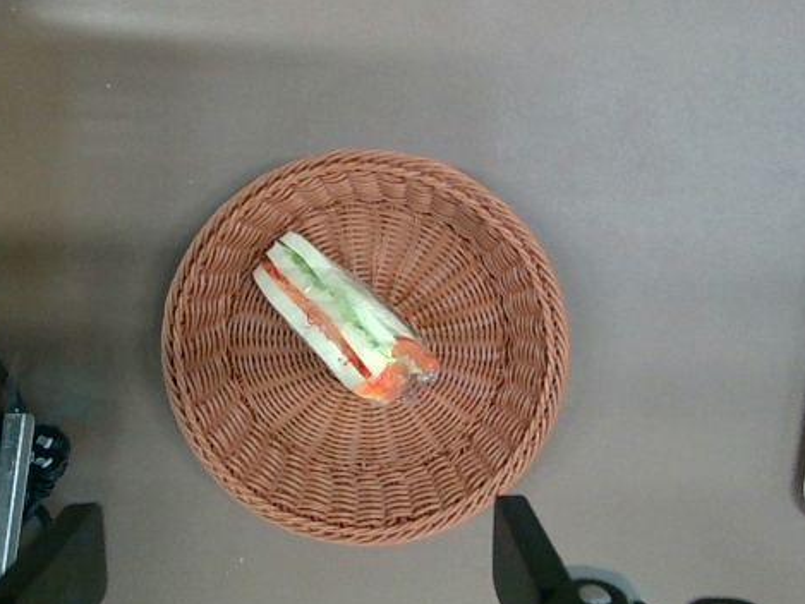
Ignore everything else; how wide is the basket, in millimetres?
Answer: The basket is approximately 294 millimeters in width.
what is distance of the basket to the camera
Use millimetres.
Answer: Measured from the camera, the basket is 517 millimeters away.
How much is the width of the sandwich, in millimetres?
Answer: The real width of the sandwich is roughly 54 millimeters.
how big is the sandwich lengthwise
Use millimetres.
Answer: The maximum extent of the sandwich is roughly 147 millimeters.
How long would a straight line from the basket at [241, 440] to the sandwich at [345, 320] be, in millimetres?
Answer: distance from the basket to the sandwich is roughly 158 millimeters
